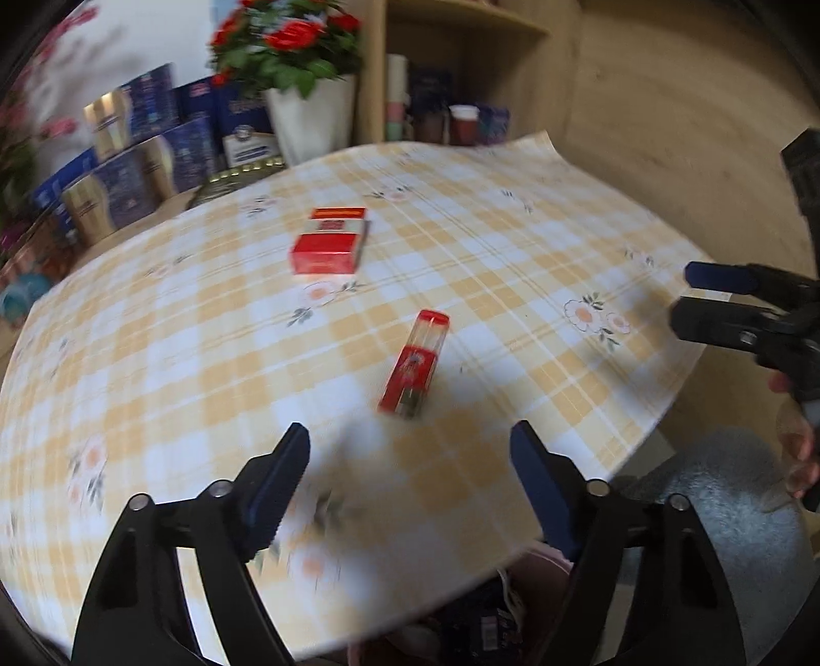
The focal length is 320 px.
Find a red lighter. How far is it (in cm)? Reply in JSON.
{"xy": [416, 362], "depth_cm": 19.3}
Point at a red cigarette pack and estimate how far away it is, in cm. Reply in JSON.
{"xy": [331, 247], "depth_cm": 25.2}
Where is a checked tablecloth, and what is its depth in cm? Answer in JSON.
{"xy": [180, 359], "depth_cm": 19.9}
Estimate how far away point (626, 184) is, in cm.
54.3
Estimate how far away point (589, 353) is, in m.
0.215
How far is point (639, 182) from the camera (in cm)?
51.1
